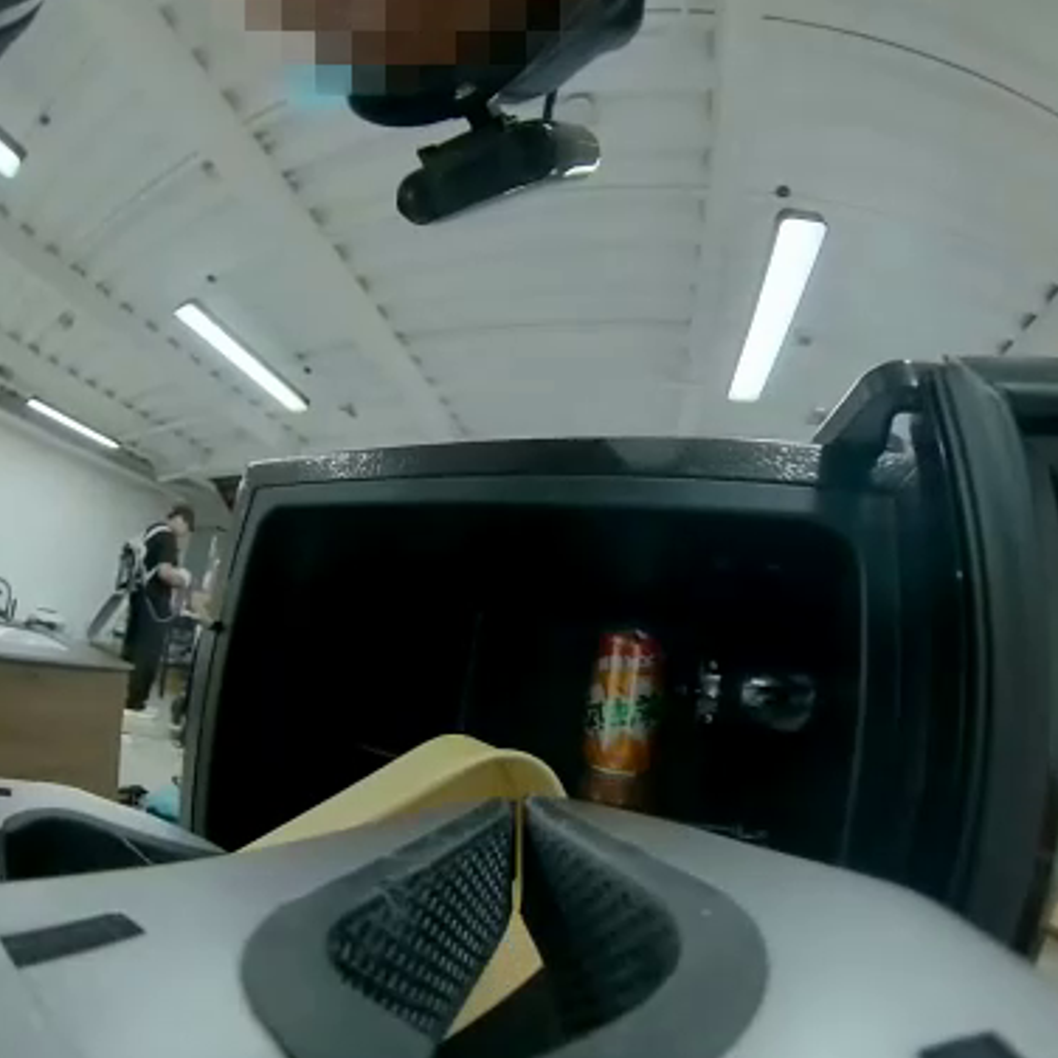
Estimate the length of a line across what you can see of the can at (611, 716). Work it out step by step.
Actual span ≈ 5.4 cm
Edge pixels: (586, 714), (656, 720)
Span in pixels = √((656 − 586)² + (720 − 714)²) = 70 px
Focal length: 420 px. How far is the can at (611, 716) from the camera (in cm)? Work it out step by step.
Depth = focal length × actual span ÷ span in pixels = 420 × 5.4 ÷ 70 = 32.4 cm
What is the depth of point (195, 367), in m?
3.48
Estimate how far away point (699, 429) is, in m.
3.66
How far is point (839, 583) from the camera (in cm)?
15.4
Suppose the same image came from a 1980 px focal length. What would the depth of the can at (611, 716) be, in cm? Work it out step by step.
Depth = focal length × actual span ÷ span in pixels = 1980 × 5.4 ÷ 70 = 152.7 cm
